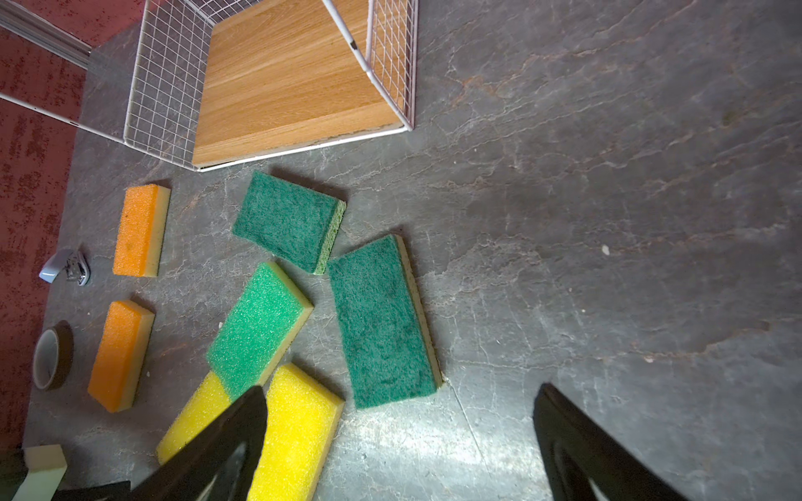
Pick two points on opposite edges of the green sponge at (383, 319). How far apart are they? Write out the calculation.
Actual size ≈ 7.0 cm
Opposite edges: (340, 329), (422, 311)
Size in the image = sqrt((422 - 340)^2 + (329 - 311)^2) = 84 px
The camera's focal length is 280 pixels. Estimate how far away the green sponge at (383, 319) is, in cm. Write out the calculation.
Depth = focal length * actual size / size in the image = 280 * 7.0 / 84 = 23.3 cm
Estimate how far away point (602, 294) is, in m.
0.183
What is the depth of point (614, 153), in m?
0.191
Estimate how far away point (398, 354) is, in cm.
21.1
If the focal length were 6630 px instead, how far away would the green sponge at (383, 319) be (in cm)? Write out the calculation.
Depth = focal length * actual size / size in the image = 6630 * 7.0 / 84 = 552.5 cm
